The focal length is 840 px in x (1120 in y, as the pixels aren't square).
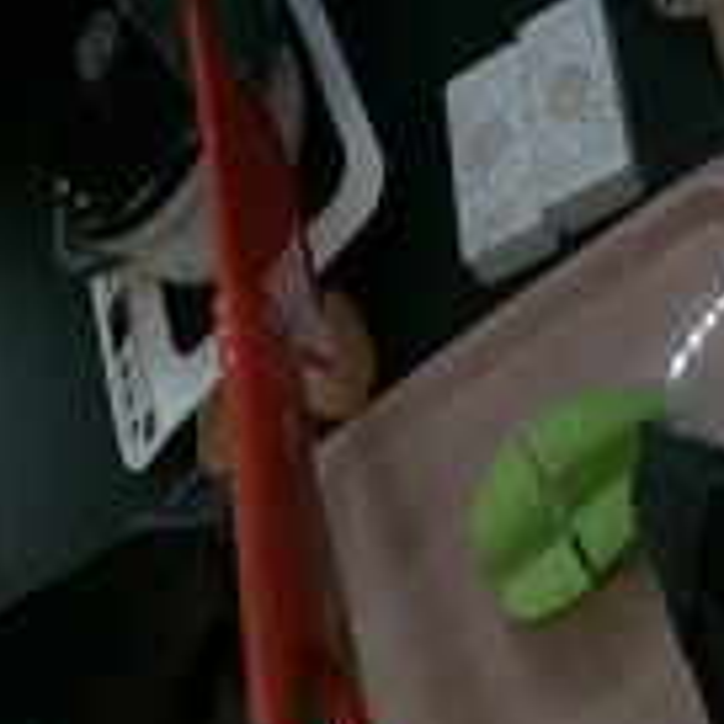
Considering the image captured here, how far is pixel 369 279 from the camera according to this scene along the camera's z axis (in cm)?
34.4

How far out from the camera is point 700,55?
0.29 meters

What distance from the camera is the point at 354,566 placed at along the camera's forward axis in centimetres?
31.5

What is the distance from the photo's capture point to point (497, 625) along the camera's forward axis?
11.00 inches
